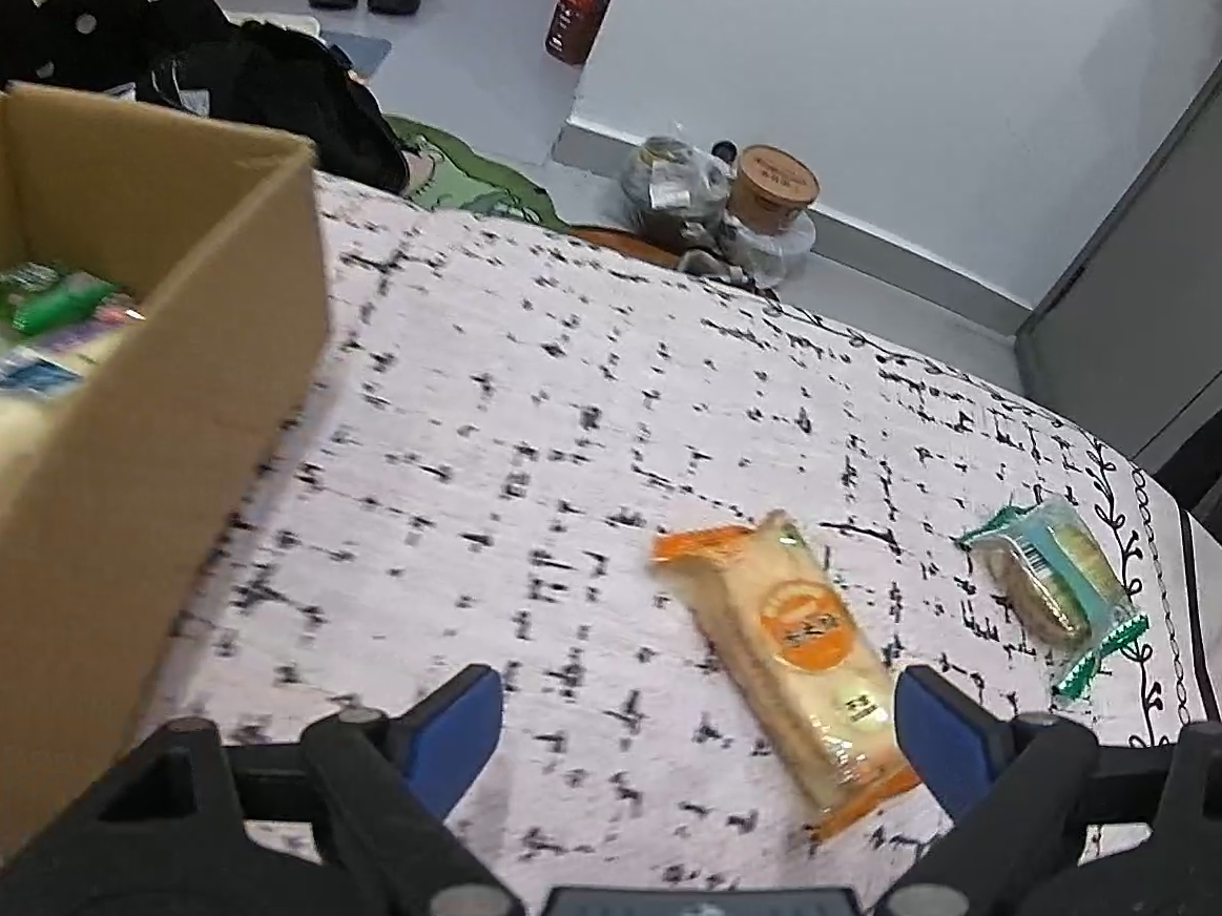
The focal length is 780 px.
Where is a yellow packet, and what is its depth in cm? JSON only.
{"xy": [800, 660], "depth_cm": 22.3}
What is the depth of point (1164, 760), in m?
0.084
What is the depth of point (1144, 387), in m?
1.035
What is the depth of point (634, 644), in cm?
23.7
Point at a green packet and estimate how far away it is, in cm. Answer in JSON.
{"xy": [1044, 555], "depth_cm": 28.8}
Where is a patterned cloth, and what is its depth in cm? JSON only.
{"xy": [519, 403], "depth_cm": 27.8}
